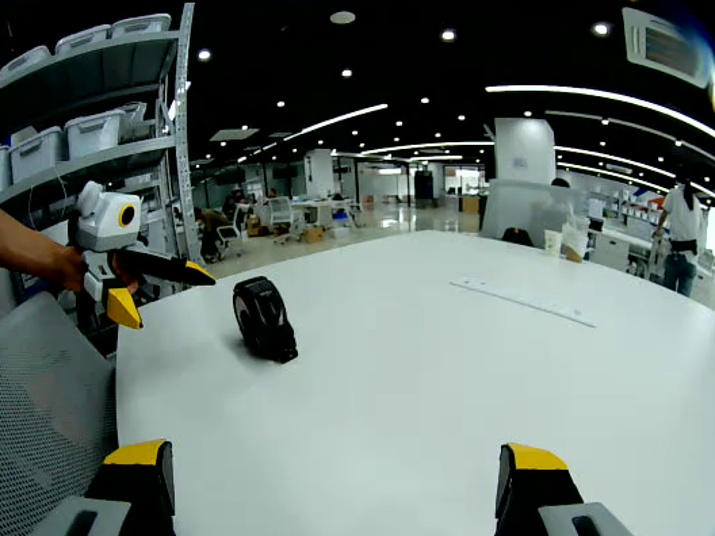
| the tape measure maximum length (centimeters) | 10.1 |
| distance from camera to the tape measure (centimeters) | 31.5 |
